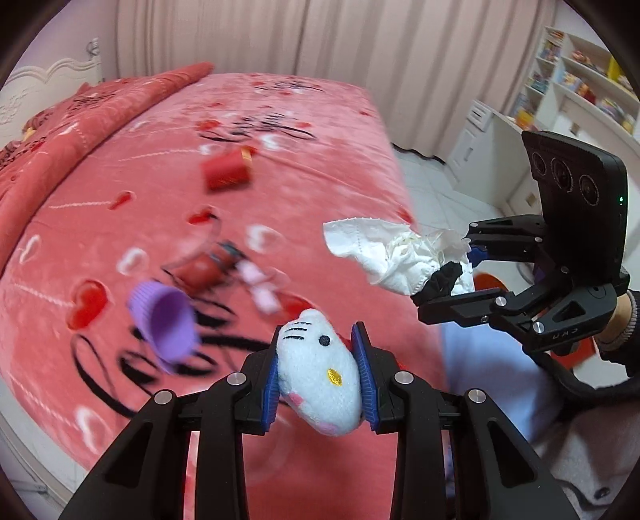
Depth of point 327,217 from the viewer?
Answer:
Around 37.2 cm
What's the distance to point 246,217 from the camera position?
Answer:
Around 35.3 cm
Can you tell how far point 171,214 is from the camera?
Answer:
Around 34.2 cm
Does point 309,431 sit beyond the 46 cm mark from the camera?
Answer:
No
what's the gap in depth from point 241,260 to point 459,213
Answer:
Around 111.3 cm
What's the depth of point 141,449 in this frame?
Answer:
Around 4.4 cm
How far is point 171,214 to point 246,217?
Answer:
Around 13.3 cm
